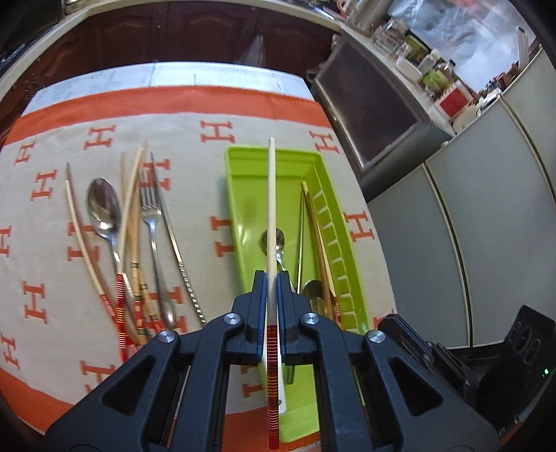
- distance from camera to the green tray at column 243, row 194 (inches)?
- Depth: 10in.
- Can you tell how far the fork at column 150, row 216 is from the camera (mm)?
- The camera is 197mm from the fork at column 150, row 216.
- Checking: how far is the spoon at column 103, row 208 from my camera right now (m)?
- Roughly 0.17m from the viewpoint.
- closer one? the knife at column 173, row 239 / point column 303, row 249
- The knife at column 173, row 239 is closest.
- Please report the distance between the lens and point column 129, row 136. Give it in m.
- About 0.22m.
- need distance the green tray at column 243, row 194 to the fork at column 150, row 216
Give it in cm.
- I get 11cm.
